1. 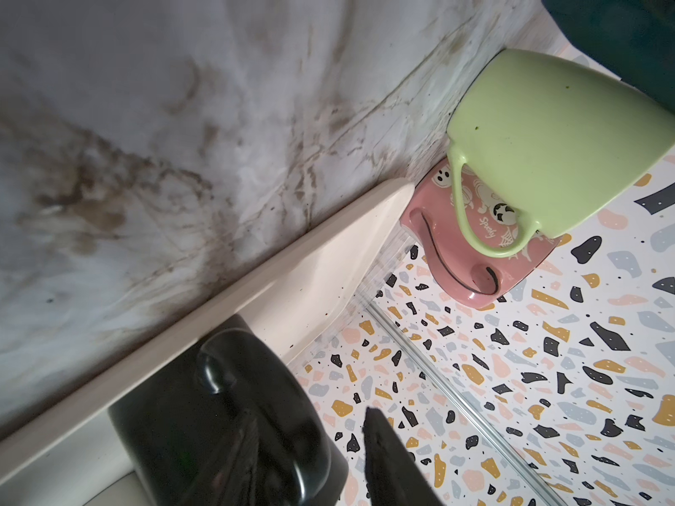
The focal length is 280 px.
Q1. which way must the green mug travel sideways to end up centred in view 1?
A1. left

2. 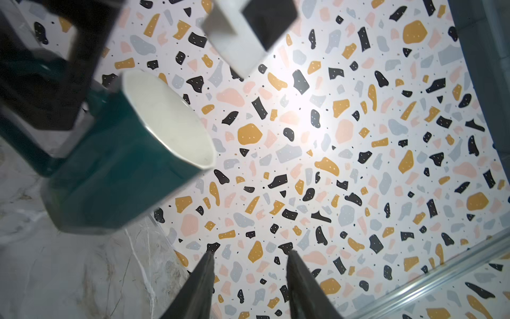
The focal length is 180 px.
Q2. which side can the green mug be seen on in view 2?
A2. left

